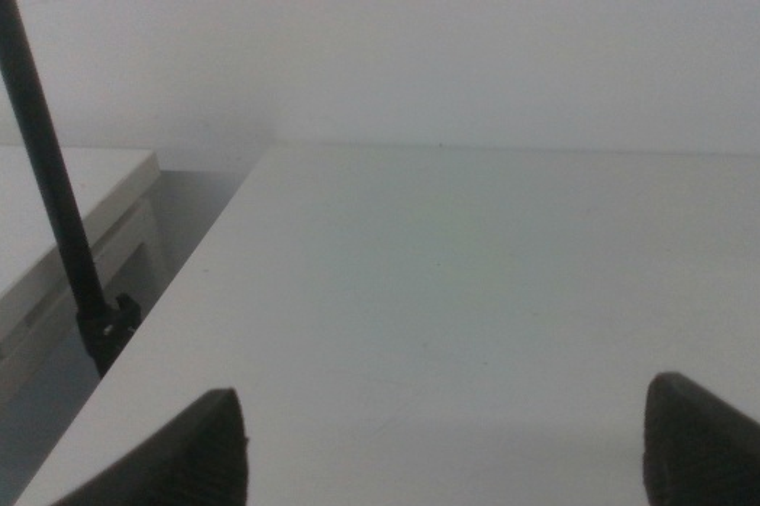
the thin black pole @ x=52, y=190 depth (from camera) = 0.43 meters
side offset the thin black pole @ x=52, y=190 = 0.25 meters to the left
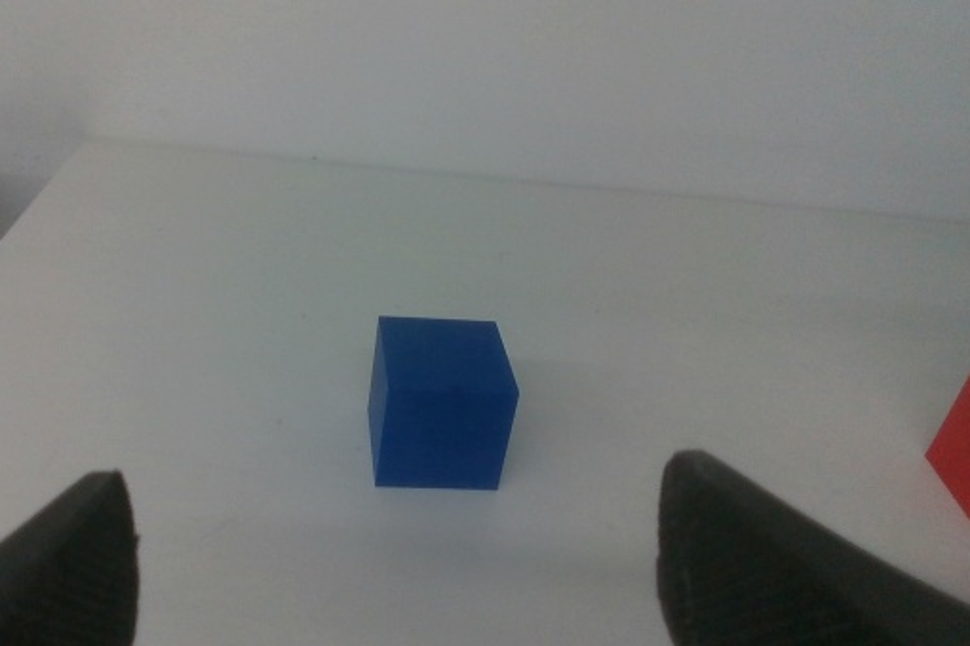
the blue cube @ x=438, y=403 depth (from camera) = 0.32 meters
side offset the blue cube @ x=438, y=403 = 0.02 meters to the right
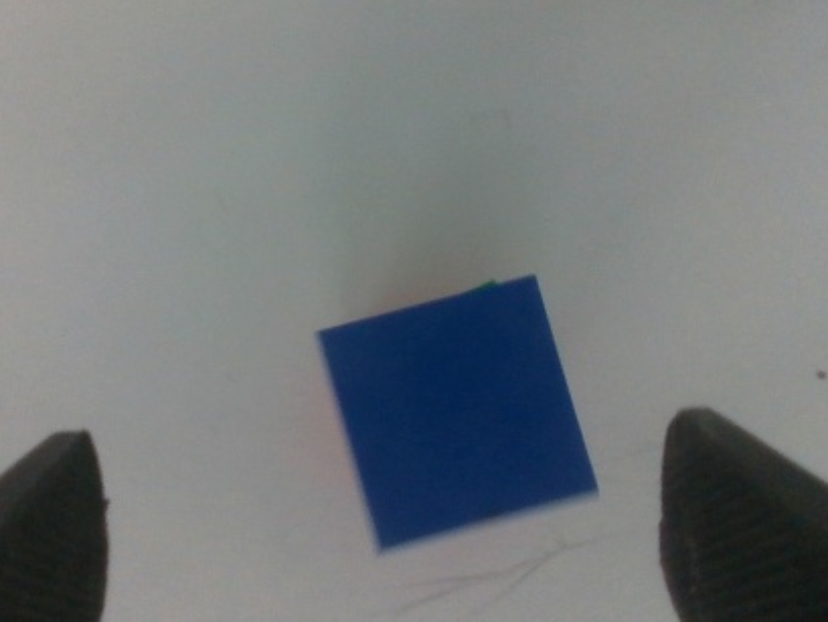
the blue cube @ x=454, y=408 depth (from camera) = 0.21 meters
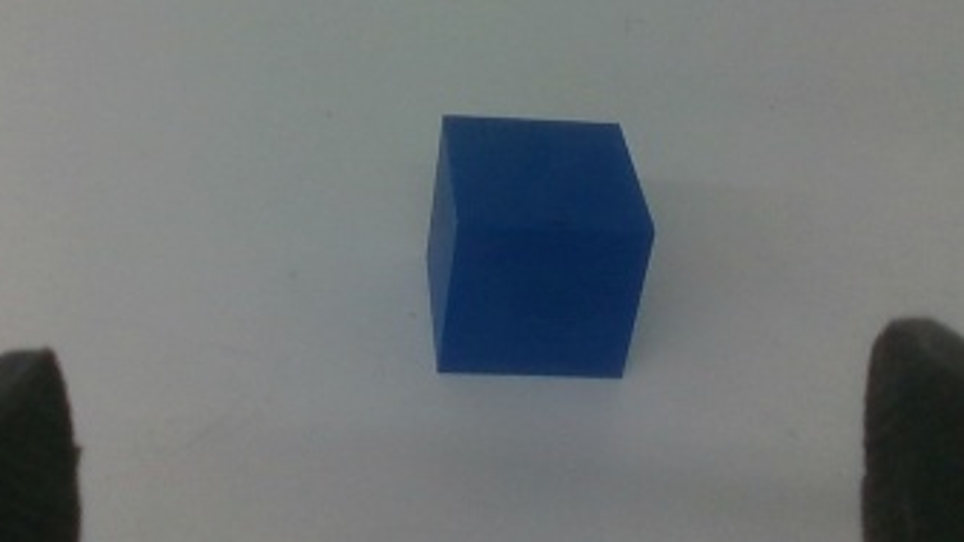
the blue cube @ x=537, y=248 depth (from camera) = 0.32 meters
